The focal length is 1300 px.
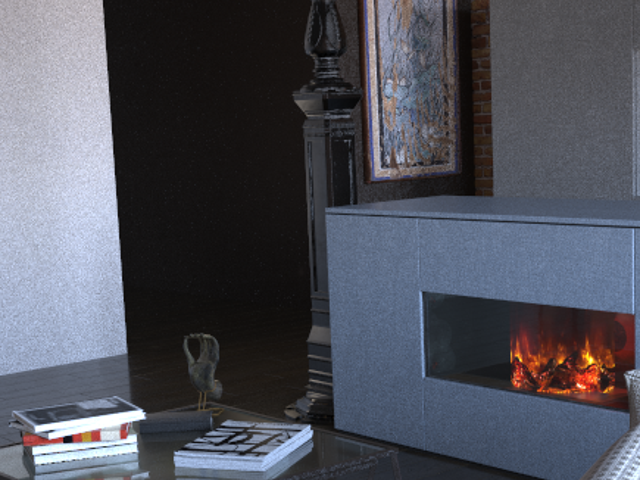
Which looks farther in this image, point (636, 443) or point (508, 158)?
point (508, 158)

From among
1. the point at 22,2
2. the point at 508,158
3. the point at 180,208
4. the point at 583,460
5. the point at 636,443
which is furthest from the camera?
the point at 180,208

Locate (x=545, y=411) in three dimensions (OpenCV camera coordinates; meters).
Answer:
(0.70, 0.53, 4.05)

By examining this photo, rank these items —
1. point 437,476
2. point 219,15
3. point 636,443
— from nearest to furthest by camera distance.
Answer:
point 636,443, point 437,476, point 219,15

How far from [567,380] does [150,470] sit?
158cm

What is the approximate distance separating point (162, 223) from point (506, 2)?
3.16 meters

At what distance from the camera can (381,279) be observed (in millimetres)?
4575

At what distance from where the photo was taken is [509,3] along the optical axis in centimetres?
705

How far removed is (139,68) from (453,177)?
8.00 ft

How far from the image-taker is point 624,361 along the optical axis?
3.82 metres

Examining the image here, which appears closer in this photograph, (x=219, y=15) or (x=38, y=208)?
(x=38, y=208)

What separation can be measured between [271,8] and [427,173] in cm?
136

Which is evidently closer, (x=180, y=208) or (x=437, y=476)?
(x=437, y=476)

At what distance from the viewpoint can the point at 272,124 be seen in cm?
807

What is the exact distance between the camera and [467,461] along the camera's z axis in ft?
14.3

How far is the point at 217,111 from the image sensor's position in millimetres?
8504

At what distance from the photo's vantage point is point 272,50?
26.2 feet

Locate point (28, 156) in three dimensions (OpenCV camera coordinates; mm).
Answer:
(-1410, -400, 6341)

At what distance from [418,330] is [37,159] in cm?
266

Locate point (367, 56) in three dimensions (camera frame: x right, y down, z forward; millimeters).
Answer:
(270, -1050, 7626)

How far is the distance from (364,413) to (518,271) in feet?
3.10

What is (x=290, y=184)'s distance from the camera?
7.98 m

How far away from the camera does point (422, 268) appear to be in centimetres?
441
